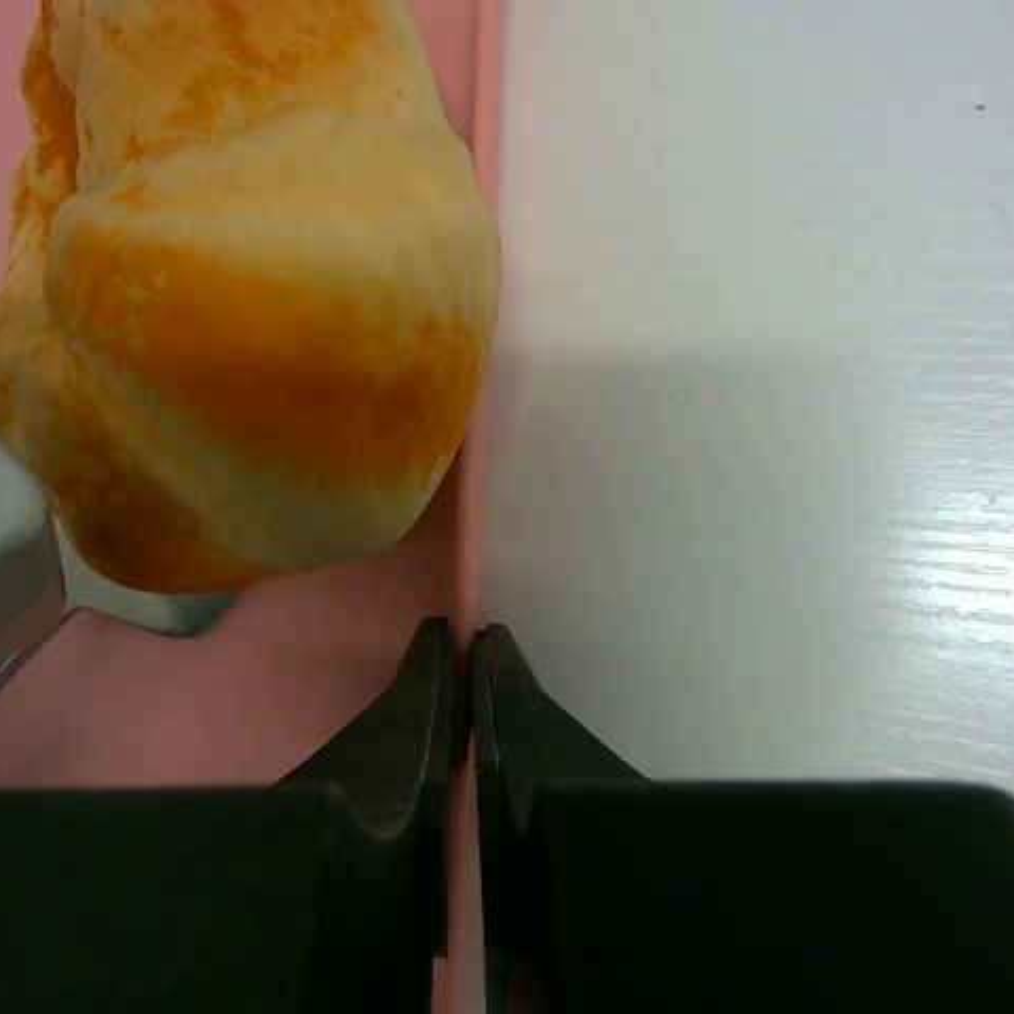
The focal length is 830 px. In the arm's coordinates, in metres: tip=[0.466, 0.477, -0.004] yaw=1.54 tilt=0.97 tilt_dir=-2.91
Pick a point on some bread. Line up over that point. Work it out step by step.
Bread: at (227, 353)
Where the gripper would land: (473, 636)
Error right in the picture ≈ -0.003 m
Error up in the picture ≈ 0.037 m
Picture right, in the arm's axes = (cos(yaw), sin(yaw)) = (cos(1.54), sin(1.54)) = (0.031, 1.000)
Picture up, in the arm's axes = (-sin(yaw), cos(yaw)) = (-1.000, 0.031)
Move = error right × picture right + error up × picture up = -0.003 × (0.031, 1.000) + 0.037 × (-1.000, 0.031) = (-0.037, -0.002) m
Target = tip + move = (0.466, 0.477) + (-0.037, -0.002) = (0.429, 0.475) m
Distance to move = √((-0.037)² + (-0.002)²) = 0.037 m
Lined up before the move (within 0.02 m)? 0.037 ≥ 0.02, so no
